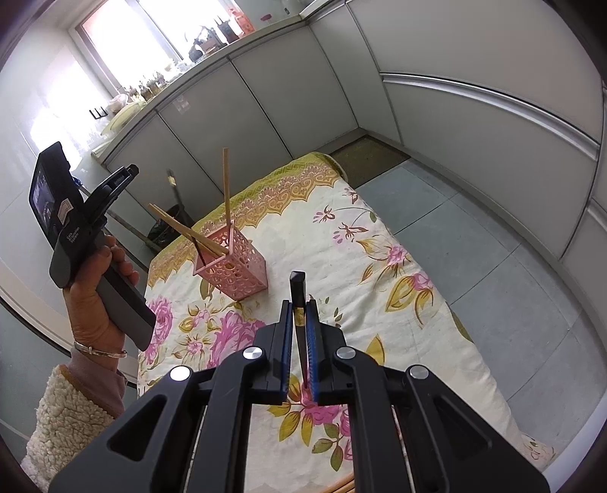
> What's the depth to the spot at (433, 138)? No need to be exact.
61 cm
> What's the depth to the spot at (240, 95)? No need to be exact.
86 cm
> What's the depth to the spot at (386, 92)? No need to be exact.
66 cm
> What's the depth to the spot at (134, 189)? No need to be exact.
96 cm
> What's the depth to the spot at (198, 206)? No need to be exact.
115 cm
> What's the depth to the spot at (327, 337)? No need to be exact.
9 cm
